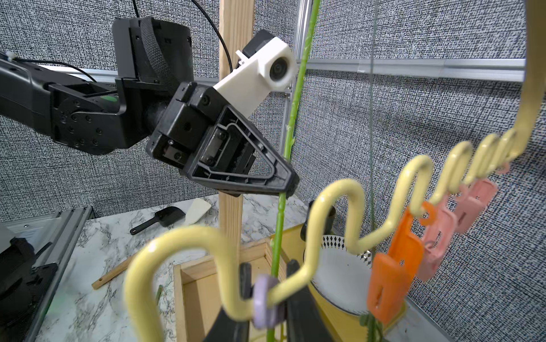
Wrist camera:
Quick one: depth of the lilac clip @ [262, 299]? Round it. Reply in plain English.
Its depth is about 7 centimeters.
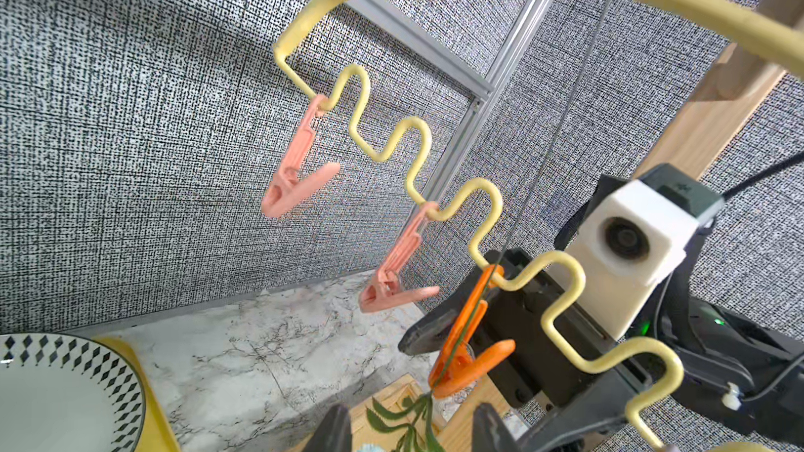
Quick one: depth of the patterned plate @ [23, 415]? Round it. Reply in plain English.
Its depth is about 31 centimeters.
